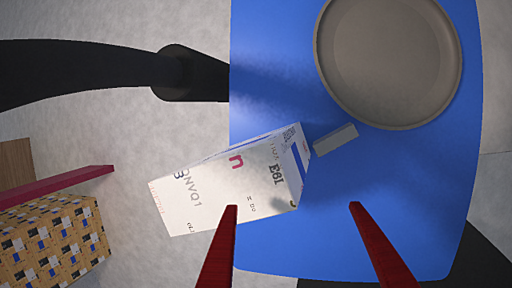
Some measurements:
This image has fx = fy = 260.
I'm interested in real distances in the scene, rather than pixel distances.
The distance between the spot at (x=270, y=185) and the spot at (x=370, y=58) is 0.245 m.
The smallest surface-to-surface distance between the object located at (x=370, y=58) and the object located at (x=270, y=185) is 0.054 m.
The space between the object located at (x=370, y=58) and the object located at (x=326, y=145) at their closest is 0.007 m.
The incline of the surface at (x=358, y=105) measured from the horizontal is 23°.
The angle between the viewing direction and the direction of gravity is 17°.
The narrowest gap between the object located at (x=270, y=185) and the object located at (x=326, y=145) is 0.009 m.
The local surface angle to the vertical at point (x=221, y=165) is 90°.
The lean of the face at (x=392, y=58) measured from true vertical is 90°.
